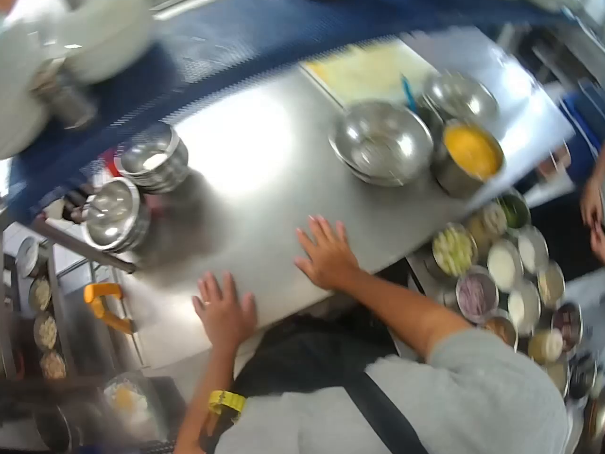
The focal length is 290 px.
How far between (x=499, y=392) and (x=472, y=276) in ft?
1.82

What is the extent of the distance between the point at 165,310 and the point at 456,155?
31.63 inches

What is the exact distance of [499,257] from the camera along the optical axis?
24.57 inches

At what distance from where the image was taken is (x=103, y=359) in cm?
107.7

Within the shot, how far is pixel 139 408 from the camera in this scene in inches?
34.68

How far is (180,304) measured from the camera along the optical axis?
2.082ft

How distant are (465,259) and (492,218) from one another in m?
0.12

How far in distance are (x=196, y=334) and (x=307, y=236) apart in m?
0.35

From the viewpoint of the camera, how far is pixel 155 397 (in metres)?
0.93

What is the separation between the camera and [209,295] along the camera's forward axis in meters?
0.59

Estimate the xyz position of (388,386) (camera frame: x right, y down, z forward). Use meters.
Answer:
(0.078, 0.140, 0.219)

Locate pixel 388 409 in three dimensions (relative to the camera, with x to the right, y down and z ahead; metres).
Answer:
(0.073, 0.150, 0.195)

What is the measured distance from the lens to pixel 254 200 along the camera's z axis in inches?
28.54

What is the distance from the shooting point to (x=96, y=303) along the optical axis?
0.48m

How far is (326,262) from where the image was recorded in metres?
0.60

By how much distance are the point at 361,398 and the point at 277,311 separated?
39.6cm

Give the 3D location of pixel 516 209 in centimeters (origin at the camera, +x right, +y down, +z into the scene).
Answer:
(63.5, -4.7, 68.2)

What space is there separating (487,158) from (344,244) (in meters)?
0.44
